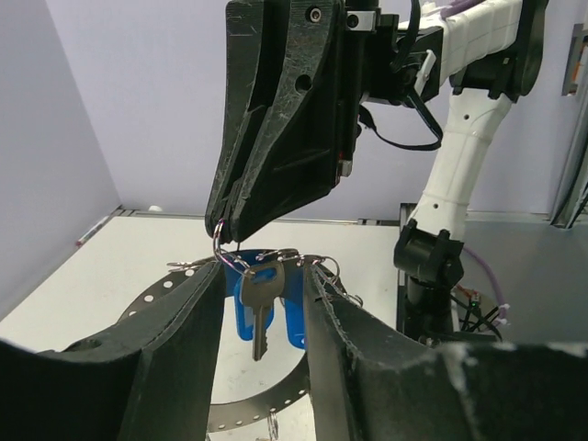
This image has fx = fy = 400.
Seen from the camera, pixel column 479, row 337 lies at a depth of 568 millimeters.
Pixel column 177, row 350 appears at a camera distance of 80 millimeters.
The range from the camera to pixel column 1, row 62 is 727 millimeters.
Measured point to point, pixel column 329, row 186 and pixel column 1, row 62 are 810 millimeters apart.
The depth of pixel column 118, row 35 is 828 millimeters.
